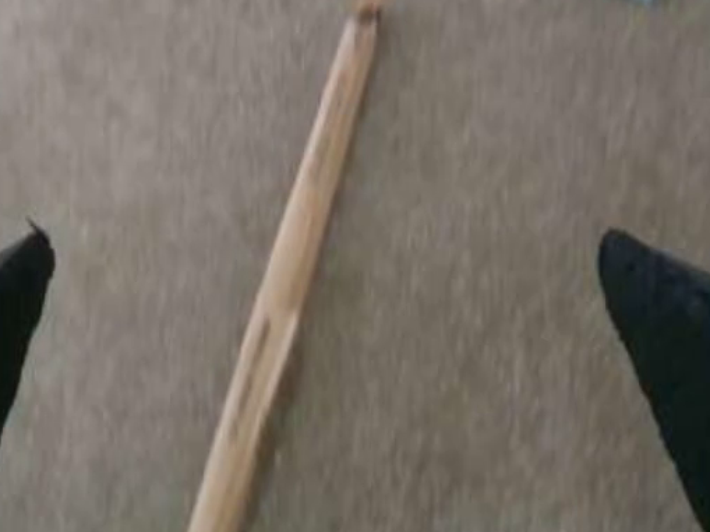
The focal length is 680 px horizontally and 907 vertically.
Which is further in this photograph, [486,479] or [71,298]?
[71,298]

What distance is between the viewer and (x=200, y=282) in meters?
0.261

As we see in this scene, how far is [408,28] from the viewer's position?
288 mm

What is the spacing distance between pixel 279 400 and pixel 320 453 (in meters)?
0.021

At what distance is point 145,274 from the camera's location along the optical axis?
26.9 cm

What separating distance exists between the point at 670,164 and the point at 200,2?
213 millimetres

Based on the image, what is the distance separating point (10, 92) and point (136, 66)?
0.076 metres

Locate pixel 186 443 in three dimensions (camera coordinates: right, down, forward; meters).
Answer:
(-0.059, 0.047, 0.235)

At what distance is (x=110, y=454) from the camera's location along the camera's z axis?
0.786ft

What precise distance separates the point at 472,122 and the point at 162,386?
137 millimetres

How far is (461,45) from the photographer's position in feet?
0.913

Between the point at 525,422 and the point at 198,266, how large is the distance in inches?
5.06

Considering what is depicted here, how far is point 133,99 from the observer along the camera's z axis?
1.024 feet

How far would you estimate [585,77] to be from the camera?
259 mm

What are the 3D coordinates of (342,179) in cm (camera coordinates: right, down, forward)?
(-0.5, -2.5, 26.5)

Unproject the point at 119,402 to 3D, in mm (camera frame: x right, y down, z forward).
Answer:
(-88, 38, 247)

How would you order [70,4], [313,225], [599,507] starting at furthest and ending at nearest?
1. [70,4]
2. [313,225]
3. [599,507]

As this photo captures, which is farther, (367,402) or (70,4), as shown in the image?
(70,4)

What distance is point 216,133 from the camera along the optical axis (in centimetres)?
29.0

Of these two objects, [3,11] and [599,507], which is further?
[3,11]

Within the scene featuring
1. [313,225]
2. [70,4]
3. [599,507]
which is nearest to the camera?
[599,507]

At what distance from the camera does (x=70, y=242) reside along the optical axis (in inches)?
11.24

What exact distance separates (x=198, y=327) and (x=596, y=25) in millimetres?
172
